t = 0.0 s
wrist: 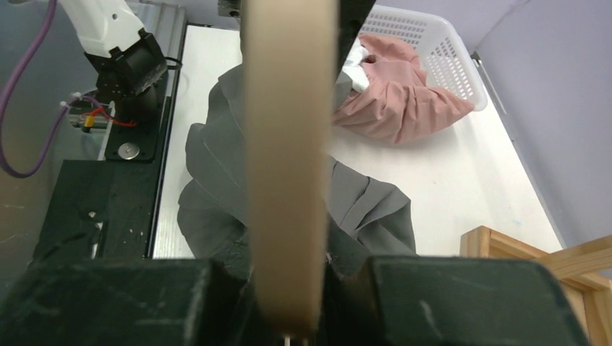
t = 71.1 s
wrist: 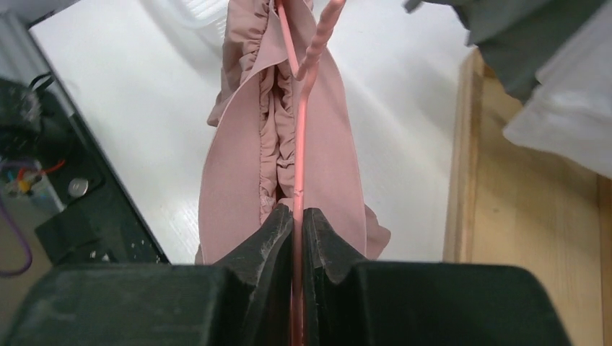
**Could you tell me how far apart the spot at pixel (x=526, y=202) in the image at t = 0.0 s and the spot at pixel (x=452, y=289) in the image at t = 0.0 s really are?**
Close to 711 mm.

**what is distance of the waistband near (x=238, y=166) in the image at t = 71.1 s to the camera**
203 mm.

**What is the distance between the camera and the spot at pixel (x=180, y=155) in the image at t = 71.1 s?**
Estimated at 494 mm.

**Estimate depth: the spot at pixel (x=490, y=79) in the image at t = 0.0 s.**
Around 786 mm.

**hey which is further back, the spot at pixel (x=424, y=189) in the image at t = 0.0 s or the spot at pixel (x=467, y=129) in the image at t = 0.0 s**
The spot at pixel (x=467, y=129) in the image at t = 0.0 s is the farther one.

